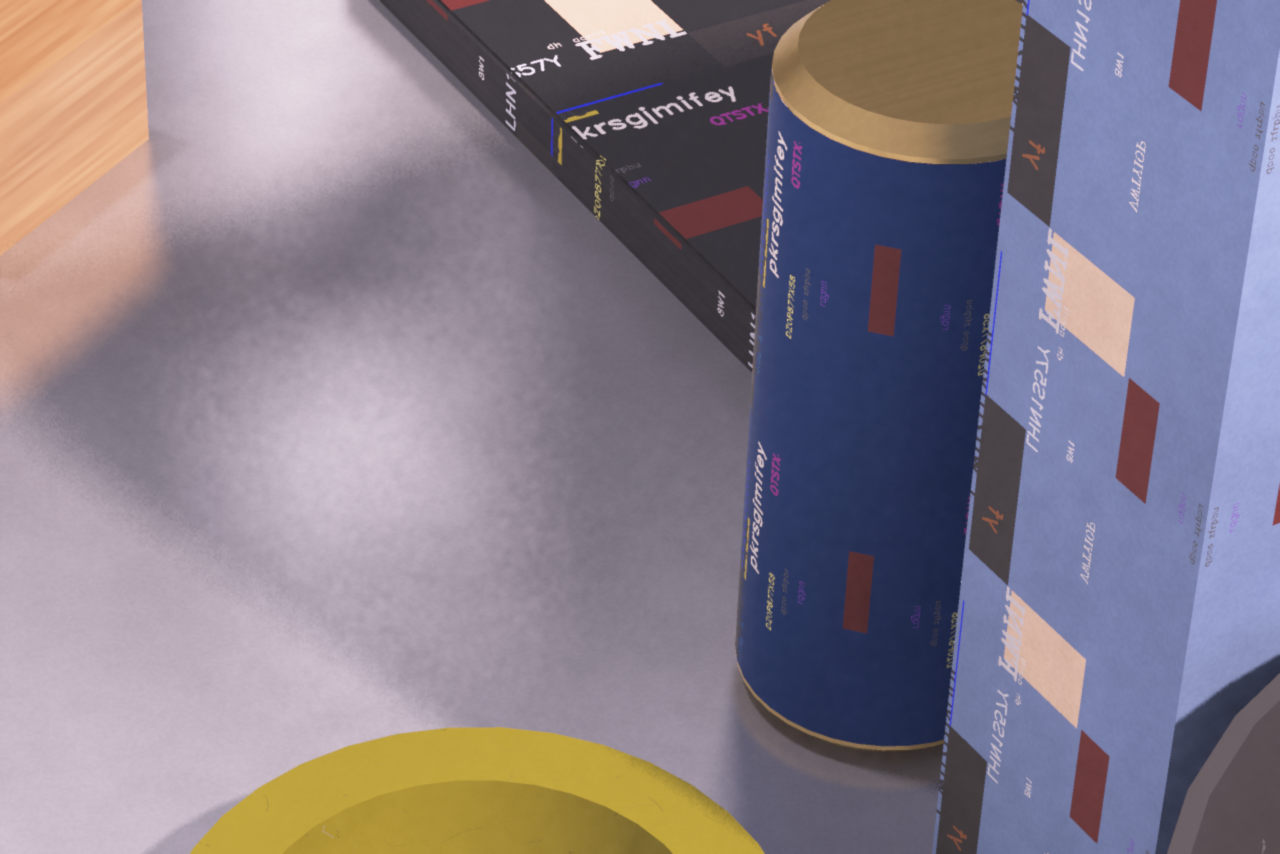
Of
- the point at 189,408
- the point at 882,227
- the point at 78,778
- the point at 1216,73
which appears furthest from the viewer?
the point at 189,408

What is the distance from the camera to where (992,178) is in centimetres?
61.8

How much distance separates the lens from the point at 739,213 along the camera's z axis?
80.7 cm

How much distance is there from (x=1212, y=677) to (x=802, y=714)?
0.149 m

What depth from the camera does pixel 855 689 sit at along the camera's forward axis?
2.238 feet

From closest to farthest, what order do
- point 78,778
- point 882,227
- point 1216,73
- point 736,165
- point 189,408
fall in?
point 1216,73 < point 882,227 < point 78,778 < point 189,408 < point 736,165

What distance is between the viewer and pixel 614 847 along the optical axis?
650 millimetres

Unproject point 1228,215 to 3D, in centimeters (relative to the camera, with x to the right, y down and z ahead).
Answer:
(7.7, -2.8, 50.6)

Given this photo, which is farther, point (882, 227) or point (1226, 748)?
point (882, 227)

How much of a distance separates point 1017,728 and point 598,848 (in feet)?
0.301

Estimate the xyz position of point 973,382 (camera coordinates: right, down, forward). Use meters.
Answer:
(0.056, -0.007, 0.643)

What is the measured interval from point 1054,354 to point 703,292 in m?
0.249

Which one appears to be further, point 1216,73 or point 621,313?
point 621,313

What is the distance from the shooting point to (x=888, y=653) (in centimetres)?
67.6

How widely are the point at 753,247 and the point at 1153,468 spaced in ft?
0.872

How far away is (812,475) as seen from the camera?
660mm

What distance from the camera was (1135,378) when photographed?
1.760ft

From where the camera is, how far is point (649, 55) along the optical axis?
0.856 metres

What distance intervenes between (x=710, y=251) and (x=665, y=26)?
0.090 meters

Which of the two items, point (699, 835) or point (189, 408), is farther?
point (189, 408)

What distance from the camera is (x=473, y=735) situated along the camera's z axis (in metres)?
0.659

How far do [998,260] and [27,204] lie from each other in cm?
31.5

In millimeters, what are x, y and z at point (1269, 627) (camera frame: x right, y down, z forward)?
(91, 29, 554)
